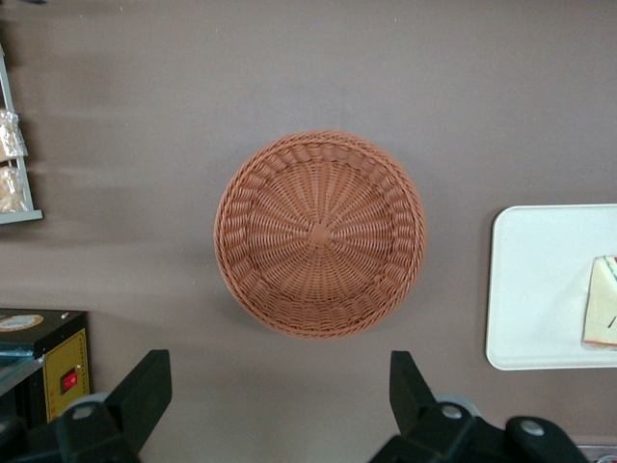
Measured in 3D, the distance from the point at (447, 271) to the empty basket at (319, 233) is 21.2 cm.
The distance from the camera to the empty basket at (319, 233) is 55.7 cm.
The distance separating the point at (583, 150) and the point at (404, 191) is roughly 29.4 cm.
The straight-line distance between the point at (224, 236) and the point at (566, 75) is 54.5 cm.
Measured in 3D, the distance from the point at (141, 40) to the point at (182, 254) is 31.4 cm.
Between the point at (404, 191) and the point at (447, 271), the more distant from the lens is the point at (447, 271).
From where the picture was taken, the point at (224, 236) is about 52.4 cm away.
